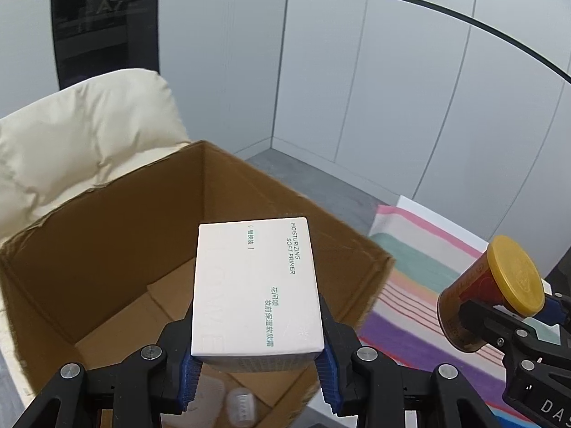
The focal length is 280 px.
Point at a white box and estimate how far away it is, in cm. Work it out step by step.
Location: (257, 291)
Endpoints: (193, 301), (318, 291)
Span in pixels = √((318 - 193)² + (301 - 291)²) = 125 px
Real span ≈ 4.1 cm
Distance = focal length · real span / span in pixels = 280 · 4.1 / 125 = 9.2 cm
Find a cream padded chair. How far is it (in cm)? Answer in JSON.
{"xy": [45, 168], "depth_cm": 35.1}
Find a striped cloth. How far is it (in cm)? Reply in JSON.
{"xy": [419, 286], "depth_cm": 42.5}
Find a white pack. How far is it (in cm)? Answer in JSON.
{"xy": [202, 407], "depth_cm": 28.7}
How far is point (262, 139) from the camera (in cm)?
159.4
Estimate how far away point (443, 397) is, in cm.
5.1
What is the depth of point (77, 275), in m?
0.287
